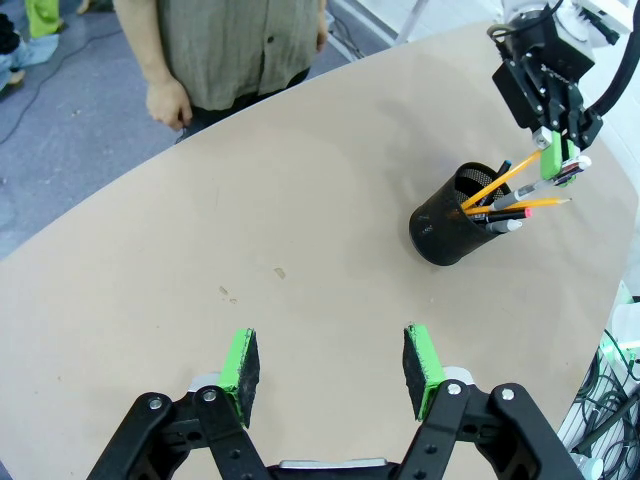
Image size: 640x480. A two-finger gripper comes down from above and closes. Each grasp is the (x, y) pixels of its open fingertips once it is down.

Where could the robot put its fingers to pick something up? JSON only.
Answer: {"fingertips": [[552, 157], [576, 192]]}

